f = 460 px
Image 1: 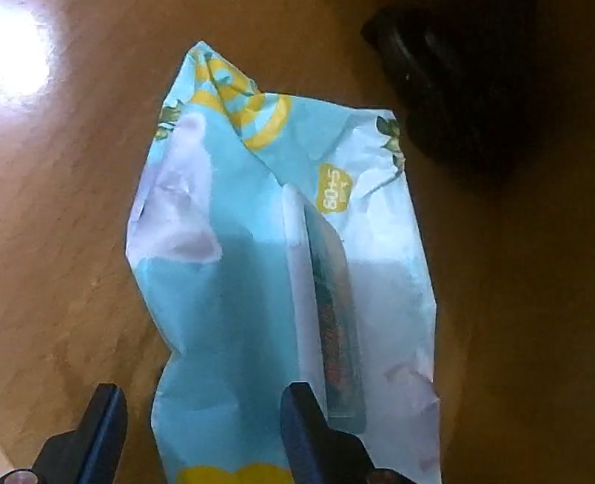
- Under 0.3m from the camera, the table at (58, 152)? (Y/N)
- Y.
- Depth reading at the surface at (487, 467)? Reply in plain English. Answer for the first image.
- The depth is 0.221m.
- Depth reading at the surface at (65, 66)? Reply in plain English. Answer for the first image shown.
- 0.183m or so.
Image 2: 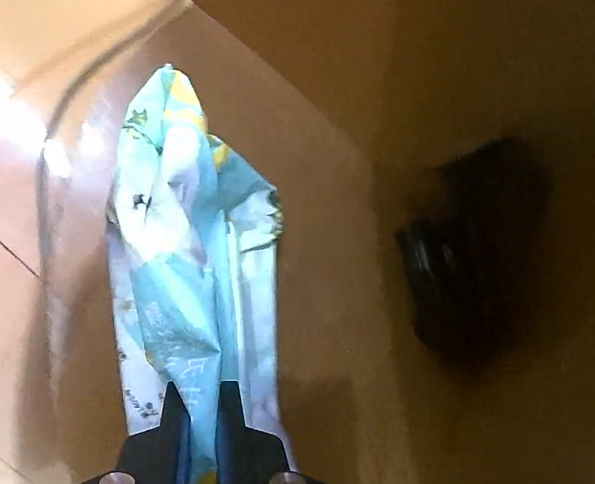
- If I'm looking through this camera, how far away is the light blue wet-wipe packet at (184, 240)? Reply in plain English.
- The depth is 0.121m.
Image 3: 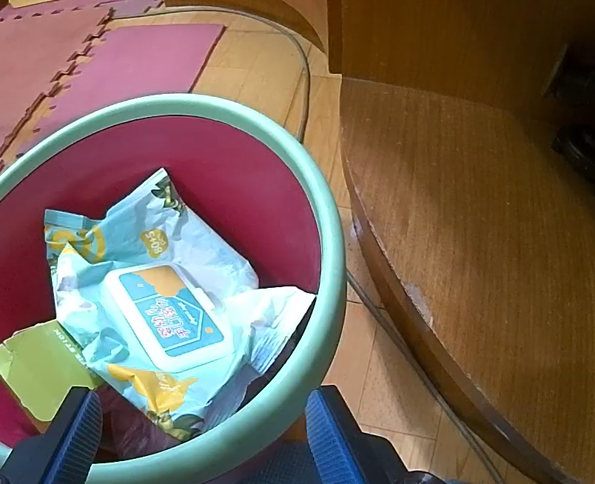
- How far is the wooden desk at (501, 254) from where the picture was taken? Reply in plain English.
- I'd say 0.385m.
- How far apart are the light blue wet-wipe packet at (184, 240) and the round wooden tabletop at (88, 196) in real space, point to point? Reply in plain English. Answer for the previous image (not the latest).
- That's roughly 0.145m.
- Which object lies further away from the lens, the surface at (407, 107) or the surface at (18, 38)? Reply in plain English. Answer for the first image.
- Farther: the surface at (407, 107)
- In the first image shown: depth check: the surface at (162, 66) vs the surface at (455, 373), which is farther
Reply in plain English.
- It would be the surface at (455, 373).
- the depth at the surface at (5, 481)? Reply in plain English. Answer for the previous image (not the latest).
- 0.247m or so.
